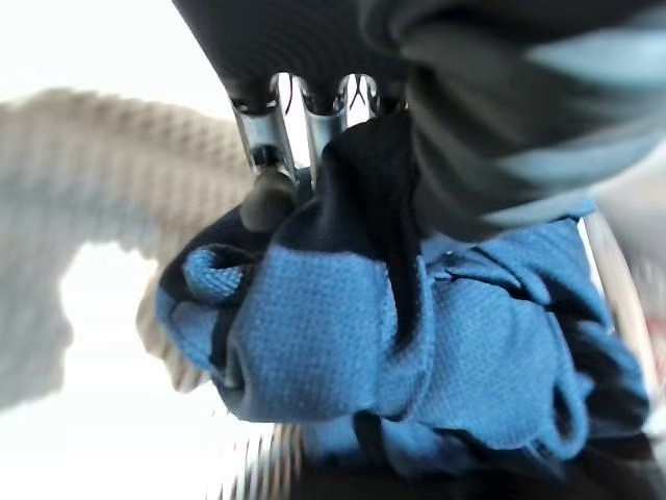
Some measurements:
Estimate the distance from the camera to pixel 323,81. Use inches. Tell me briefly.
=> Roughly 3.4 in from the viewpoint.
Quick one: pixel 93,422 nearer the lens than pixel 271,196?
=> no
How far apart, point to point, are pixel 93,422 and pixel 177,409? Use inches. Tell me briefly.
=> Just about 1.4 in.
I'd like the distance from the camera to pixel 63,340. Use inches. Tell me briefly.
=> Roughly 5.9 in from the viewpoint.
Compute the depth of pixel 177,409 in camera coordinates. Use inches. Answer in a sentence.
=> That's 6.5 in.
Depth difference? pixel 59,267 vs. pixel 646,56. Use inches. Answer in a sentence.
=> Depth difference is 4.5 in.
